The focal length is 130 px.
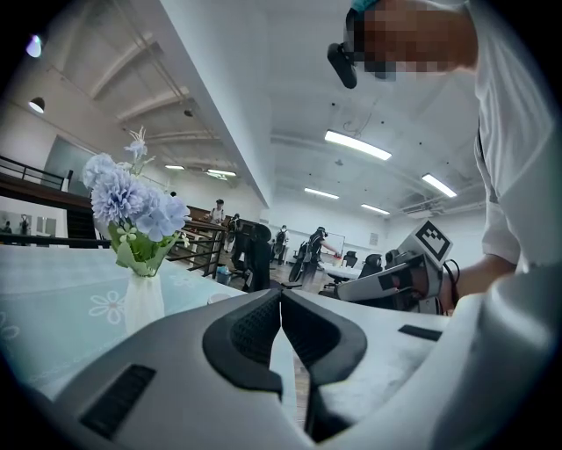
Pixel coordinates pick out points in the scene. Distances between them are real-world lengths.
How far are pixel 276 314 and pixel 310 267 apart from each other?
2598 millimetres

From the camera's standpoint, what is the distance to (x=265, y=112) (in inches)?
84.75

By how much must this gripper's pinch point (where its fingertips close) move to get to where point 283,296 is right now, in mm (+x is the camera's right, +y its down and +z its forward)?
(-6, 3, -13)

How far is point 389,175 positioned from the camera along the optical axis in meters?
3.163

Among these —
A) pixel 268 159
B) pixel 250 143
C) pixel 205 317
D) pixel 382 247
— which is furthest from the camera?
pixel 382 247

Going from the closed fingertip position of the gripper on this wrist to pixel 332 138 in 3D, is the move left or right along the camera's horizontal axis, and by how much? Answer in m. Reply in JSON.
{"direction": "right", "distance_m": 0.868}

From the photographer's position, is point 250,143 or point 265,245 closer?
point 265,245

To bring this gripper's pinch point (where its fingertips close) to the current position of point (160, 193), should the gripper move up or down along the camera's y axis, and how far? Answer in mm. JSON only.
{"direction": "up", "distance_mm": 92}

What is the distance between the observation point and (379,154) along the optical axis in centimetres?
186.3

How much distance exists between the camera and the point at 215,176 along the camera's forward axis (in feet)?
15.892

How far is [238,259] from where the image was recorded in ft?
7.810

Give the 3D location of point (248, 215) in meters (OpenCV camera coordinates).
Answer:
(-1.274, -0.379, 5.297)

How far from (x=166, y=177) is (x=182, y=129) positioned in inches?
116.42

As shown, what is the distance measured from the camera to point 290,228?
17.769 ft

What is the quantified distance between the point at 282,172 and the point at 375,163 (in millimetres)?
2981

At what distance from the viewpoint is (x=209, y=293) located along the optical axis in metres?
0.513

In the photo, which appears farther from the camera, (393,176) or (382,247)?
(382,247)

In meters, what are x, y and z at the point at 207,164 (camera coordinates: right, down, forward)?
(-2.894, -2.407, 4.654)

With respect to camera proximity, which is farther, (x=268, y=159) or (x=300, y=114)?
(x=268, y=159)

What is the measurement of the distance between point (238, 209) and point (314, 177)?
3.212 m

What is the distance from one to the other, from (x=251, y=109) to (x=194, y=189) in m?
4.757

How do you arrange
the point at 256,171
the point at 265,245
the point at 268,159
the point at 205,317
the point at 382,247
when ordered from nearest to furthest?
1. the point at 205,317
2. the point at 265,245
3. the point at 256,171
4. the point at 268,159
5. the point at 382,247

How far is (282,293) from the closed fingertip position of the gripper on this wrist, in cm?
1.3

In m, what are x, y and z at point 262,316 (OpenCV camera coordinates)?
(-0.012, 0.062, 0.079)

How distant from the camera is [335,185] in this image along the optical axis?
4.605m

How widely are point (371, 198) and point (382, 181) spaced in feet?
4.240

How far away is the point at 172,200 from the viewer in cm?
14.9
